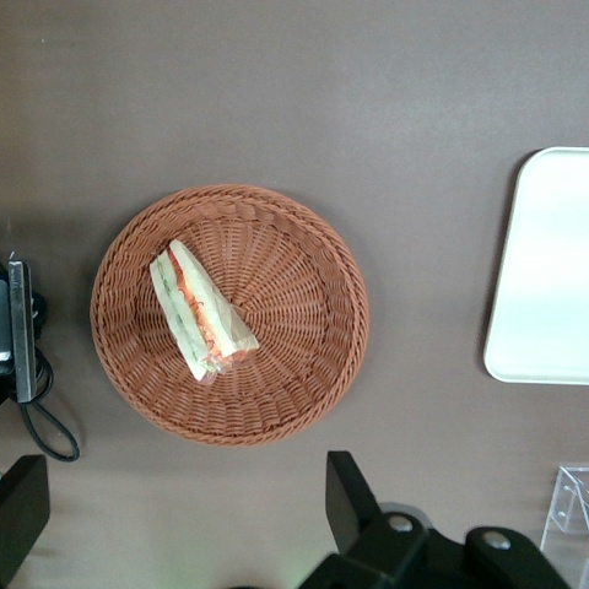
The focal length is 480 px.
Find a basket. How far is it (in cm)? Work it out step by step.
Position in the image: (275, 258)
Opposite edges: (91, 315), (367, 315)
Span in the image = 367 - 91 = 276 px
Actual span: about 28.9 cm
Distance from the camera = focal length * actual span / span in the image = 480 * 28.9 / 276 = 50.3 cm
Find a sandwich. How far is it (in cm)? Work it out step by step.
Position in the image: (212, 336)
Opposite edges: (170, 328), (219, 291)
Span in the image = sqrt((219 - 170)^2 + (328 - 291)^2) = 61 px
Actual span: about 6.0 cm
Distance from the camera = focal length * actual span / span in the image = 480 * 6.0 / 61 = 47.2 cm
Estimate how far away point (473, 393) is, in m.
0.580
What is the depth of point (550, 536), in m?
0.640
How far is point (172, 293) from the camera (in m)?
0.477
